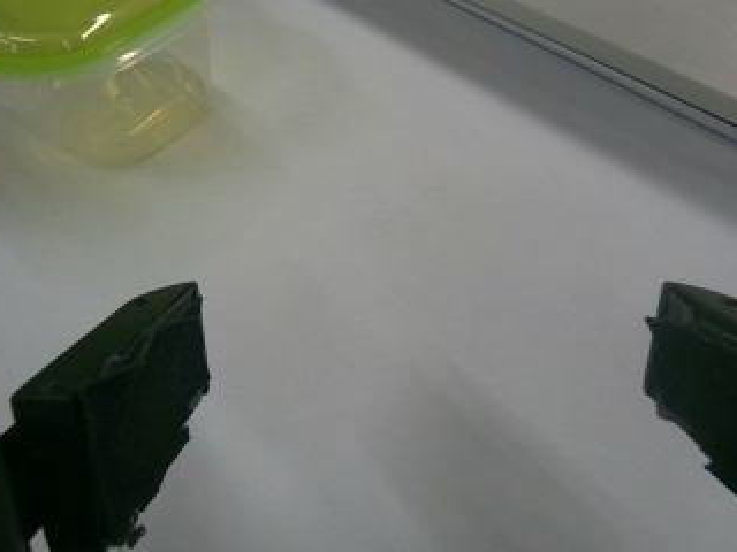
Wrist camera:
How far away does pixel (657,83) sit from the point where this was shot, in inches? 7.8
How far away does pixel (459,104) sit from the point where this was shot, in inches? 8.4
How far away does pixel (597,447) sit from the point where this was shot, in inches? 5.3
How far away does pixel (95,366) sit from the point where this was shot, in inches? 2.6
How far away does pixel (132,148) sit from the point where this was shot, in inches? 8.4
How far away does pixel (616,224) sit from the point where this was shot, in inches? 6.9
